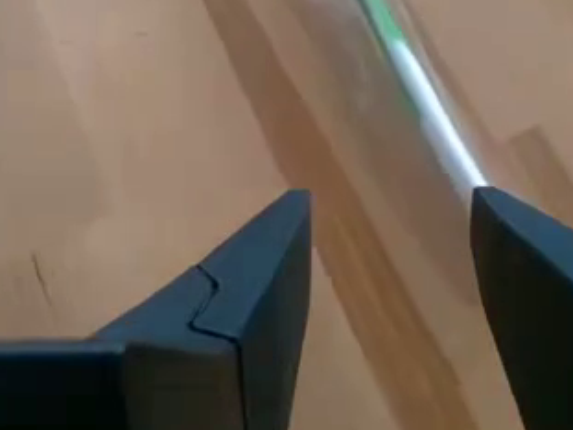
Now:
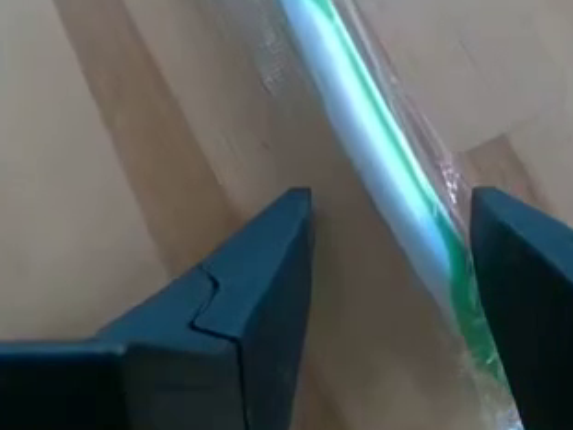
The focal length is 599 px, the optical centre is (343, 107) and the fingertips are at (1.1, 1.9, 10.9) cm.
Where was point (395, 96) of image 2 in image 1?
[451, 96]
